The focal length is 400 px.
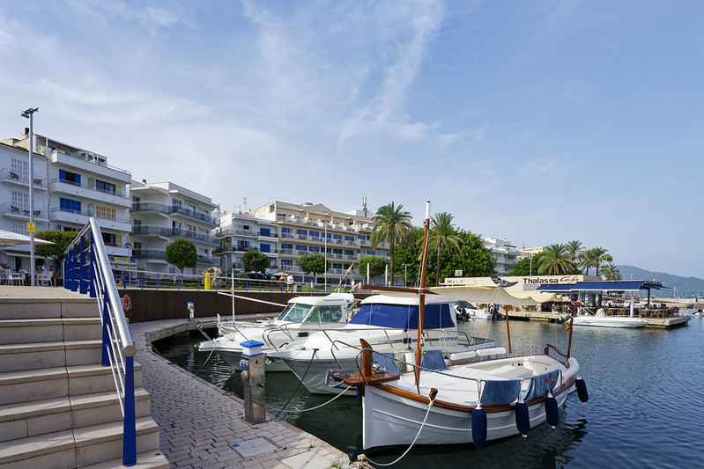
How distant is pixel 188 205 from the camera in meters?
51.7

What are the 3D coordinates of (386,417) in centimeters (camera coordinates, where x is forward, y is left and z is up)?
(792, -68, -365)

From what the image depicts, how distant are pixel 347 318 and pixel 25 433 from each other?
13.7 meters

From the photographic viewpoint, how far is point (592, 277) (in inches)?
1978

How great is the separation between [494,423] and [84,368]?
7.63m

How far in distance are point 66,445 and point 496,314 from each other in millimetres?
46481

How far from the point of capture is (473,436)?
7.58 m

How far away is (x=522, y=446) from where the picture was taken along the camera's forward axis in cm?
915

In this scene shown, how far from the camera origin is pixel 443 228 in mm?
55688

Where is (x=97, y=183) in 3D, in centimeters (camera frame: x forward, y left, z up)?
(4050, 2596, 521)

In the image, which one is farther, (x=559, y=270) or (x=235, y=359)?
(x=559, y=270)

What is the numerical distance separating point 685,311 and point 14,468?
9901 centimetres

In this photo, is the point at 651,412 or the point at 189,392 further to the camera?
the point at 651,412

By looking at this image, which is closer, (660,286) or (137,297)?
(137,297)

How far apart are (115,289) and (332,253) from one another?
211 ft

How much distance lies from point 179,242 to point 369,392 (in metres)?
34.6

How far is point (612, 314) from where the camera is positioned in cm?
4369

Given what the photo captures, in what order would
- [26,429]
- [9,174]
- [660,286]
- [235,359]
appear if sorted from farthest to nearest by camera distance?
[660,286], [9,174], [235,359], [26,429]

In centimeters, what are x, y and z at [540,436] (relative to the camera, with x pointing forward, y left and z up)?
(991, -470, -503)

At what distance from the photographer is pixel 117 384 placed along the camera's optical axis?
4641mm

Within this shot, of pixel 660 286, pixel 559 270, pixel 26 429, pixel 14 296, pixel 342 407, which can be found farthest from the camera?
pixel 559 270

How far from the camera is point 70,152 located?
3950 centimetres

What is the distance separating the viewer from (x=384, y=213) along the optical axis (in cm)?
5400
